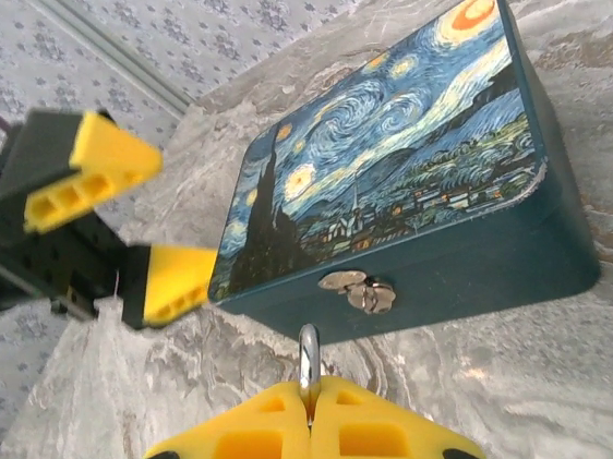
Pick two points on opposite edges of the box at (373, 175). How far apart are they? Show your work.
True span ≈ 14.1 cm
Opposite edges: (345, 78), (417, 325)
Apparent span = √((417 − 345)² + (325 − 78)²) = 257 px
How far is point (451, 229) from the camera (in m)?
0.145
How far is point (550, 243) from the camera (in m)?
0.150
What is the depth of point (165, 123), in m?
0.820
